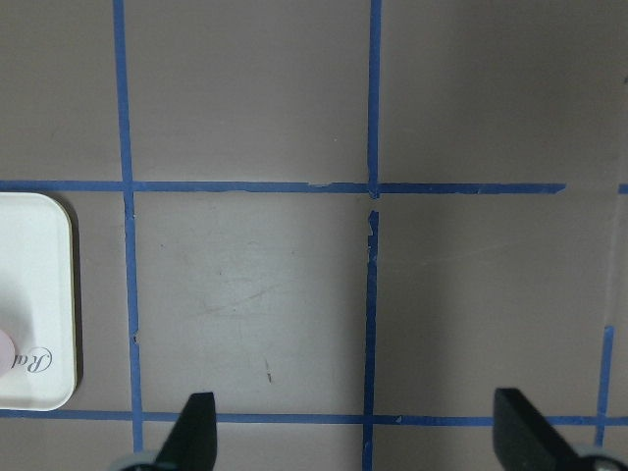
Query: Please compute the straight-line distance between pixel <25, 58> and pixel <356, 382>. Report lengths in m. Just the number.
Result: 0.455
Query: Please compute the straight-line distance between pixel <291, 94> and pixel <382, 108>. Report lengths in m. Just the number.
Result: 0.087
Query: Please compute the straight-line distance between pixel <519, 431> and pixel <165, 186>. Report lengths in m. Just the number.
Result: 0.394
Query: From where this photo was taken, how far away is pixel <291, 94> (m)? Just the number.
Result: 0.433
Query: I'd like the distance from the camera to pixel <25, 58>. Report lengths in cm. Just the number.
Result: 43.2
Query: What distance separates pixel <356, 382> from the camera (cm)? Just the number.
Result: 47.0
